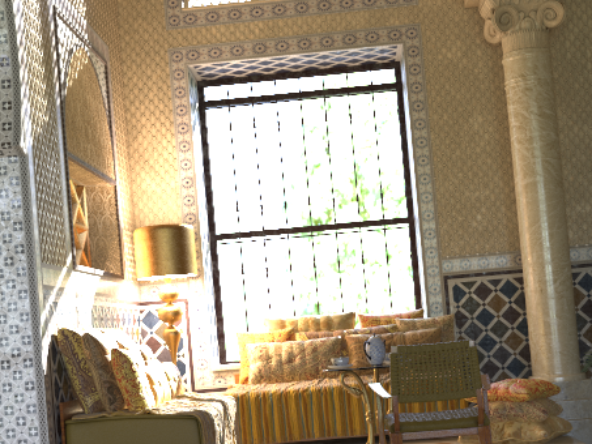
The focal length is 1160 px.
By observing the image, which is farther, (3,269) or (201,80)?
(201,80)

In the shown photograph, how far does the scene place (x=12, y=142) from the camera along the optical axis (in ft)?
32.5

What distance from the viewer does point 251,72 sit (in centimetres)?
1592

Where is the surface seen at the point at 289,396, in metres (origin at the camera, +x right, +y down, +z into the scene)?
(-0.08, 2.04, 13.41)

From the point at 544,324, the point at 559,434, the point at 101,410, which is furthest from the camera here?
the point at 544,324

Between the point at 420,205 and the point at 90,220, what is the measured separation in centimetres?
422

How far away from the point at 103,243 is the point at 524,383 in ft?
16.8

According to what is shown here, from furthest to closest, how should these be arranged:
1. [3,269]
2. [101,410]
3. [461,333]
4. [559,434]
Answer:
[461,333], [559,434], [101,410], [3,269]

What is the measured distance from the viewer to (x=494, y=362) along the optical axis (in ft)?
48.0

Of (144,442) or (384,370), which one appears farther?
(384,370)

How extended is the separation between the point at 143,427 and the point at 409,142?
21.6 feet

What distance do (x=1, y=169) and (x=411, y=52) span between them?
6633 mm

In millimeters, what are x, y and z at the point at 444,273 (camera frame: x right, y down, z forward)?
(1899, 663, 14770)

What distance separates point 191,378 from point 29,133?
212 inches

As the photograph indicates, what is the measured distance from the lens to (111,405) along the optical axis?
1038 centimetres

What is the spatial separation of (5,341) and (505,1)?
24.4 ft

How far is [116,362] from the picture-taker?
10.4m

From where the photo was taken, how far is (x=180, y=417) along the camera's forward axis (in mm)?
10178

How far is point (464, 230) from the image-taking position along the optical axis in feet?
48.6

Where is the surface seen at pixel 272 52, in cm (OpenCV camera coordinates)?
(-31, -219, 1515)

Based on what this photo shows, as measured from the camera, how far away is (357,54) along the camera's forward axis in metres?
15.4

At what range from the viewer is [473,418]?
843 cm
